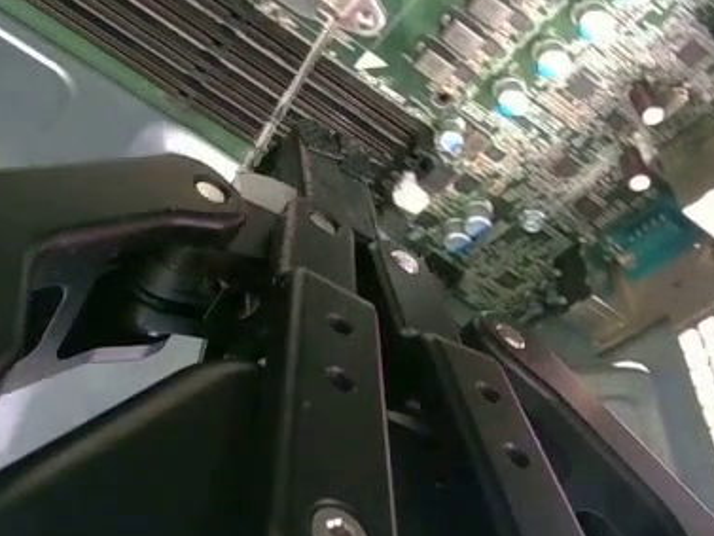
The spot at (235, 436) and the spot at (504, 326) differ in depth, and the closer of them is the spot at (235, 436).
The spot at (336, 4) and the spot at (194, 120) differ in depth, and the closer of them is the spot at (336, 4).
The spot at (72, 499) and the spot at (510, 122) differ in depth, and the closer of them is the spot at (72, 499).
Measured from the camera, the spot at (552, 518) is 8.0cm away.
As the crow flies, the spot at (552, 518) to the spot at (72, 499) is 4.7cm.
